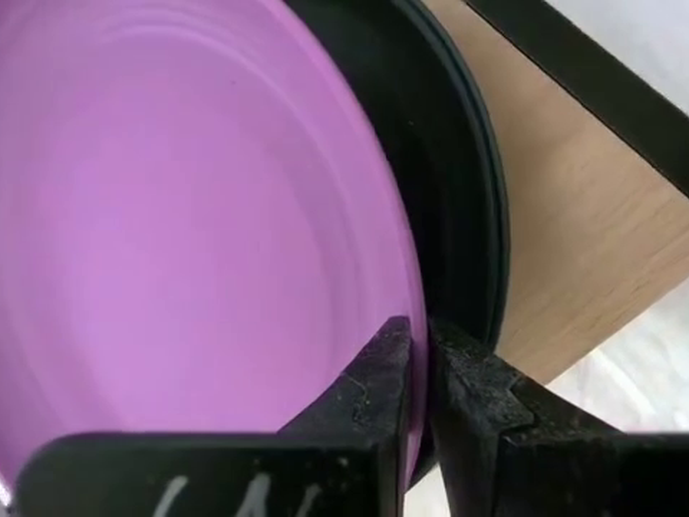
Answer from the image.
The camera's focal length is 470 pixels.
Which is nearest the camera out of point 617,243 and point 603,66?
Point 603,66

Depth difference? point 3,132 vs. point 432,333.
Around 0.076 m

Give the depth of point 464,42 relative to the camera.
Around 0.150 m

